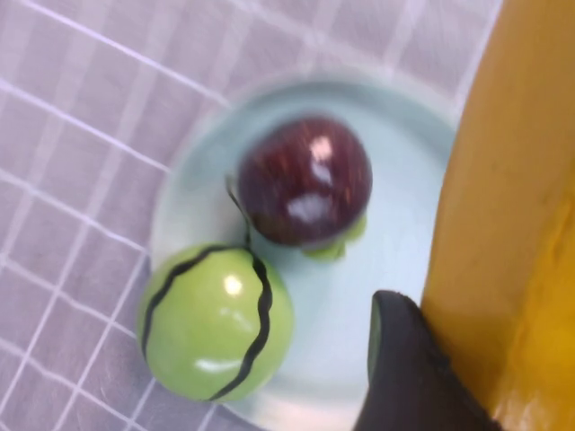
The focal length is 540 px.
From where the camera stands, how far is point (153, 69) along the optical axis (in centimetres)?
31.6

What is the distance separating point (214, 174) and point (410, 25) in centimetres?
13.2

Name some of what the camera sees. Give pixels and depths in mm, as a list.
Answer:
- banana (508,206): 72 mm

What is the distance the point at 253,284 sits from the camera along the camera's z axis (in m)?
0.267

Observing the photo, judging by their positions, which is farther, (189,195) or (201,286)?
(189,195)

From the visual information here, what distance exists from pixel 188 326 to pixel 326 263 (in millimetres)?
91

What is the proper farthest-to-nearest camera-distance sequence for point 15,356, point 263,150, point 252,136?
point 15,356 > point 252,136 > point 263,150

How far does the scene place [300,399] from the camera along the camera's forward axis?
7.1 centimetres

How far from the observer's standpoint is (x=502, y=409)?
0.235ft

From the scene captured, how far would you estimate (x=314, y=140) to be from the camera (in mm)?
247

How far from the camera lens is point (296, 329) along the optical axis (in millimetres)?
94

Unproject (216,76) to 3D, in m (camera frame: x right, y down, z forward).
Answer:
(-0.038, -0.083, 0.307)

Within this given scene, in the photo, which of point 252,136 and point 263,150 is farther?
point 252,136

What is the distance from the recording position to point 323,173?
0.246 metres

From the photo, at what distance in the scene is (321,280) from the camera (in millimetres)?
306

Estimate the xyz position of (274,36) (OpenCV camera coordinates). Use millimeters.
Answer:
(-5, -102, 298)

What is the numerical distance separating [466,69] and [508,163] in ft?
0.753

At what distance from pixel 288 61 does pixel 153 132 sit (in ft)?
0.294
